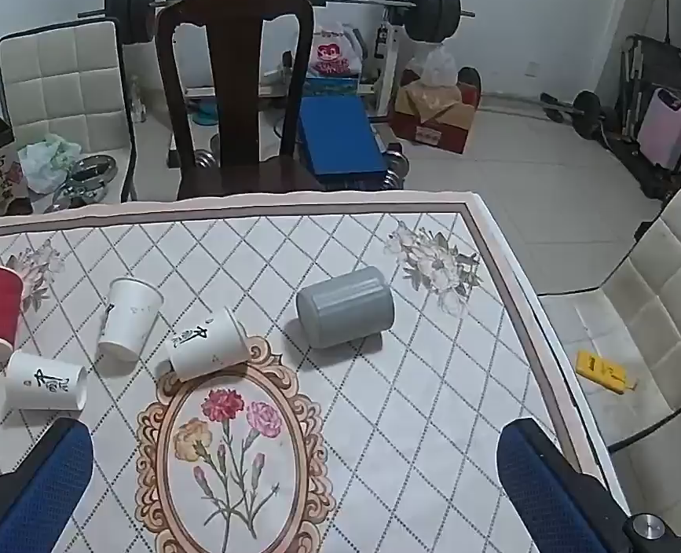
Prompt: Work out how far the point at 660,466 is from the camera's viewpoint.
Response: The depth of the point at 660,466 is 48.8in.

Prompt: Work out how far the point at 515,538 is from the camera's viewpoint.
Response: The depth of the point at 515,538 is 18.5in.

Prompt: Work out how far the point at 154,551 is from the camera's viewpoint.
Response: The depth of the point at 154,551 is 16.4in.

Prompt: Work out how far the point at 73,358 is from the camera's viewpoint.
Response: The depth of the point at 73,358 is 21.8in.

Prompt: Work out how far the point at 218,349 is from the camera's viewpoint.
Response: The depth of the point at 218,349 is 21.0in.

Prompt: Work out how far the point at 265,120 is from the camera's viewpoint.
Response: The depth of the point at 265,120 is 89.4in.

